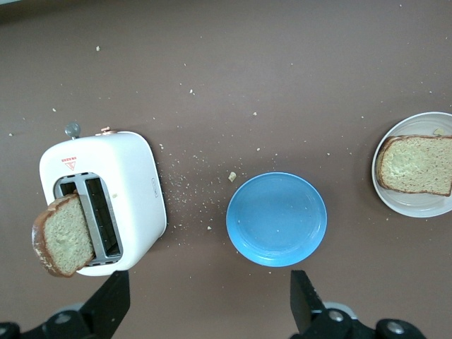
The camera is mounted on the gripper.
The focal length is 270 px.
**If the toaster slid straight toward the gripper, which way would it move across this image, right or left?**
right

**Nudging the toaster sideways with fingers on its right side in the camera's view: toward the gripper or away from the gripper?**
away from the gripper

